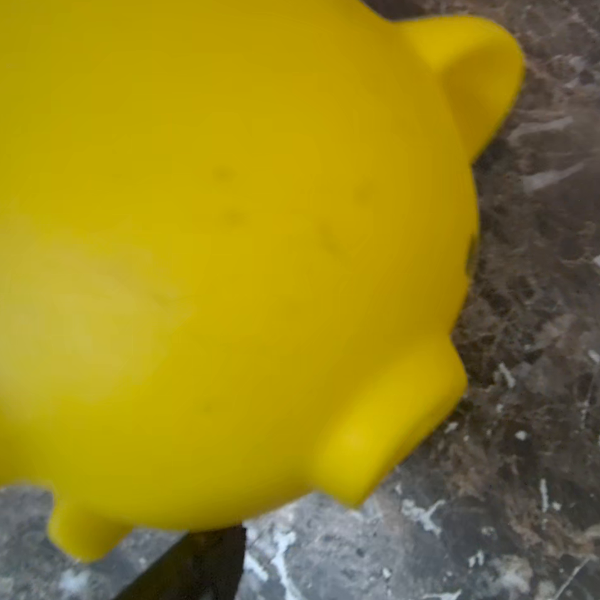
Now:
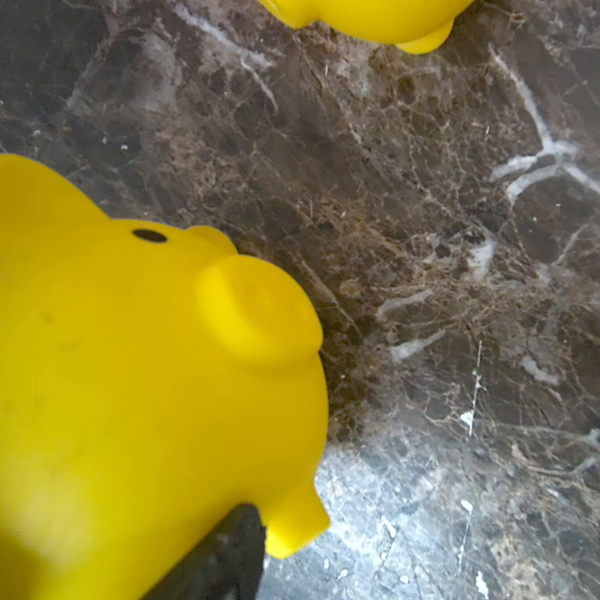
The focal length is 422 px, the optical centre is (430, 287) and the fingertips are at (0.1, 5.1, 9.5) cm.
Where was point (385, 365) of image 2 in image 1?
[515, 195]
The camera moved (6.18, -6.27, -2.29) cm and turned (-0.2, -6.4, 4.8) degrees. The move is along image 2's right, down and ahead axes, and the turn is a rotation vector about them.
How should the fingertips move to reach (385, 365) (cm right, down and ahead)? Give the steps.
Same point in image 1: (515, 195)
Lens distortion: small
Corrected for the turn = (515, 195) rotated by (0.2, 6.4, -4.8) degrees = (557, 182)
Parallax in y = 182 - 365 = -183 px
Pixels from centre = 182 - 287 = -105 px
Depth = (focal length * move down - pixels from centre * move ahead) / parallax = (422 * (-6.27) - (-105) * (-2.29)) / (-183) = (-2645.94 - 240.45) / (-183) = -2886.39 / (-183) = 15.8 cm
Right of the camera ≈ -1.7 cm
Down from the camera ≈ 2.7 cm
From the fingertips = (right, down, depth) - fingertips = (-1.7, 2.7, 15.8) - (0.1, 5.1, 9.5) = (-1.8, -2.4, 6.3) cm
Between the fingers? no
